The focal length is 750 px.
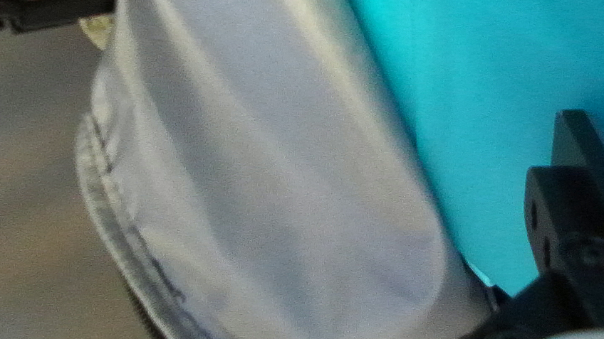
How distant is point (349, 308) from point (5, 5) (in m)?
0.156

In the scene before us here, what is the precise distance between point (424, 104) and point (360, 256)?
2.24 inches

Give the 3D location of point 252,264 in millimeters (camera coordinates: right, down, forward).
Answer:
(-16, 31, 259)

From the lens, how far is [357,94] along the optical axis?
0.699ft

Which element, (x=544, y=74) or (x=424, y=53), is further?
(x=424, y=53)

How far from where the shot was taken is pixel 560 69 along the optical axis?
0.500ft

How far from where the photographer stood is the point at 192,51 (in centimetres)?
25.5

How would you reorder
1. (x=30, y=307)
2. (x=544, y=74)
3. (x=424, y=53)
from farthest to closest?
1. (x=30, y=307)
2. (x=424, y=53)
3. (x=544, y=74)

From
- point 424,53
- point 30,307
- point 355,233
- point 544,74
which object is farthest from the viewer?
point 30,307

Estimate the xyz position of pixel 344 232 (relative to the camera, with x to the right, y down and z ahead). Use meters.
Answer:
(0.014, 0.019, 0.237)

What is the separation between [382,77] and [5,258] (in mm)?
602

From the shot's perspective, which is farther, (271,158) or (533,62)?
(271,158)

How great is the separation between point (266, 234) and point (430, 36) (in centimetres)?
9.6

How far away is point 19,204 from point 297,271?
55.5 centimetres

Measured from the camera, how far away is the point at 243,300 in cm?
26.1

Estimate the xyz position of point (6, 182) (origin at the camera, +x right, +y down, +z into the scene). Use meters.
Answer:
(-0.276, 0.010, 0.741)

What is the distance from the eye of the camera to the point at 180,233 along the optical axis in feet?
0.884

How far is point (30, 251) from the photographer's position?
2.411 ft

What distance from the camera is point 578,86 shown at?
150 mm

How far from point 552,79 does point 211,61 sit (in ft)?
0.416

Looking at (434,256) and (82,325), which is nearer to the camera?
(434,256)

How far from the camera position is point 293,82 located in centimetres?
22.4

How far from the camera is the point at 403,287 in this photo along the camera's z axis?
0.759 feet
